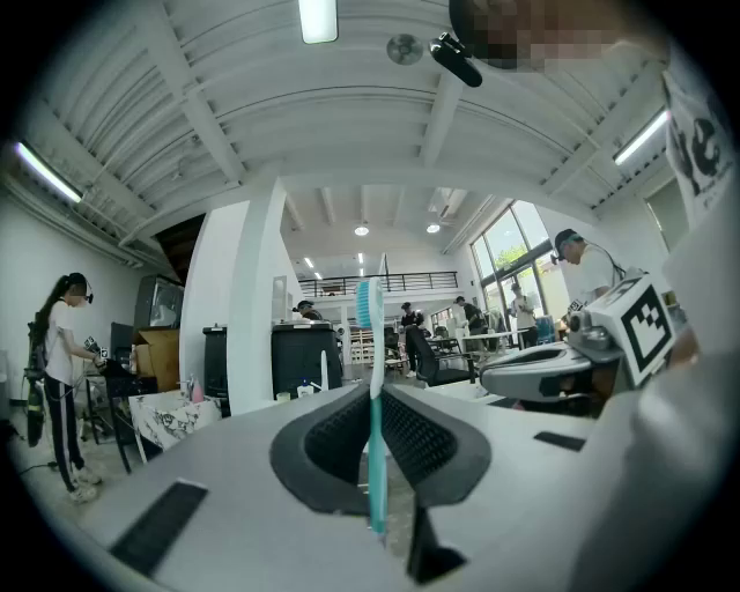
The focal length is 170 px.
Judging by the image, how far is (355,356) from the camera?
20.968 feet

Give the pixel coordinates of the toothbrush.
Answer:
(374, 404)

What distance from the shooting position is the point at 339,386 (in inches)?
51.16

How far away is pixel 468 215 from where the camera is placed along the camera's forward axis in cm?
520.6

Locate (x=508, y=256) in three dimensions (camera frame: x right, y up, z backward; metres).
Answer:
(4.220, 1.213, -4.554)

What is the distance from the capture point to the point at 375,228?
287.85 inches

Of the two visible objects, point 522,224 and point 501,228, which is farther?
point 501,228

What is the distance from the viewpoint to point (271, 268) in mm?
1279

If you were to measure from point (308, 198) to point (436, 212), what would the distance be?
4702 millimetres

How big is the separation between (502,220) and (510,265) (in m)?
1.475

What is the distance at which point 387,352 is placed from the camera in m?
3.971

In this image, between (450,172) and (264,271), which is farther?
(450,172)

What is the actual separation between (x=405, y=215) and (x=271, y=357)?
22.135 feet

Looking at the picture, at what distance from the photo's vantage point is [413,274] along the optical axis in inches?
276.04

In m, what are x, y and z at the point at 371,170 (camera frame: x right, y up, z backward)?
(-0.003, 1.148, -1.407)

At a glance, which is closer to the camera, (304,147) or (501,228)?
(304,147)

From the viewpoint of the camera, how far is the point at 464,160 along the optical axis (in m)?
1.475

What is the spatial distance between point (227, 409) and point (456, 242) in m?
7.748
